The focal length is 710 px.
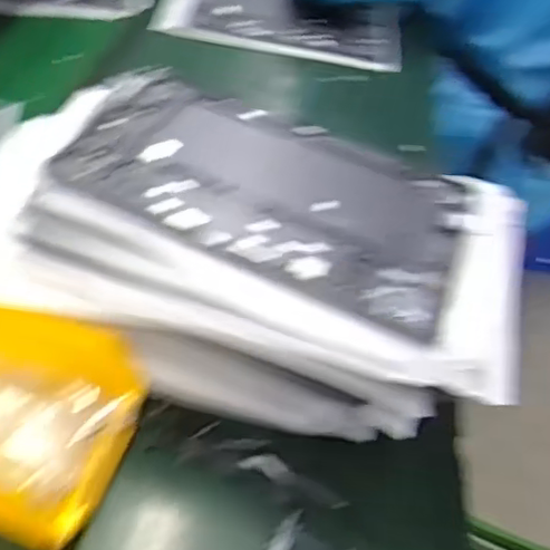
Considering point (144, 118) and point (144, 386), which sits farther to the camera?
point (144, 118)

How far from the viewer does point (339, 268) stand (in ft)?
1.378

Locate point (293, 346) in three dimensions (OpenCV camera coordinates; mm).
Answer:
(10, 40, 404)

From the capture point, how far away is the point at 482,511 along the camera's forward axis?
2.096 m

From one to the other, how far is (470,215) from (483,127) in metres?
0.599

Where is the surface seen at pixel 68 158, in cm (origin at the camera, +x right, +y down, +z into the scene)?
(-13.2, -7.4, 43.7)

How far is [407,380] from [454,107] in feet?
2.581

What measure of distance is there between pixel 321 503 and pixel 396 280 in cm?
14.1

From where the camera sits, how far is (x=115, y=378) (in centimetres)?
42.3

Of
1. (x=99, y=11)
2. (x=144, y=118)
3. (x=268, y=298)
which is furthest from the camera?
(x=99, y=11)

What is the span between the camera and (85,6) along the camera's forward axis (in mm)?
844

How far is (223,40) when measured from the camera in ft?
2.773

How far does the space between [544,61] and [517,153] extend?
0.152m

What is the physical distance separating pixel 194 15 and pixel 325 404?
62.3 centimetres

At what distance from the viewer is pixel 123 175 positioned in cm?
44.6

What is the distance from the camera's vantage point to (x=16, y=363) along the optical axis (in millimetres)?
415

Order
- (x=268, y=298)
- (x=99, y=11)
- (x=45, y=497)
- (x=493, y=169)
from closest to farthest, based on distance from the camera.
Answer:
(x=45, y=497), (x=268, y=298), (x=99, y=11), (x=493, y=169)

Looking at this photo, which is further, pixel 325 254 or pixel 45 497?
pixel 325 254

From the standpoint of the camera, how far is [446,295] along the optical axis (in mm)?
424

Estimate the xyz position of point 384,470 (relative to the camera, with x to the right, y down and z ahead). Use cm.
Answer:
(7.2, 13.0, 49.4)

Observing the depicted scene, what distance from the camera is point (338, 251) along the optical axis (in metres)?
0.430

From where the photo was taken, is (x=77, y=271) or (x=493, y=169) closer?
(x=77, y=271)

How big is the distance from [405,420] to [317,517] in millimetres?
84
